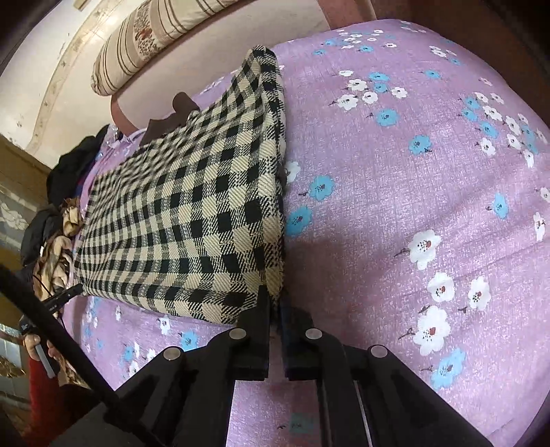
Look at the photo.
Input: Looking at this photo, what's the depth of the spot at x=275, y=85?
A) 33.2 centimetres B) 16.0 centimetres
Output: B
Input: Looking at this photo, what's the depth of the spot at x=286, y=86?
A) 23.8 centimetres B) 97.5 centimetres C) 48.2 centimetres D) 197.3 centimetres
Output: A
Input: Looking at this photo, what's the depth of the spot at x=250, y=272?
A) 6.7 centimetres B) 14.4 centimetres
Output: B
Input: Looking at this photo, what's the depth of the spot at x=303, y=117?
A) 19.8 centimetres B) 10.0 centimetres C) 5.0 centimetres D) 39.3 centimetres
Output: A
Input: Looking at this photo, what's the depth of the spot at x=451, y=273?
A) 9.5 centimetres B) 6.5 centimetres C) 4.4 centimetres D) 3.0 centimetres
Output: A
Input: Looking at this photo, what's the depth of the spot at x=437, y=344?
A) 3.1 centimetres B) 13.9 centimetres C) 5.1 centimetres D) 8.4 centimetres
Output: D
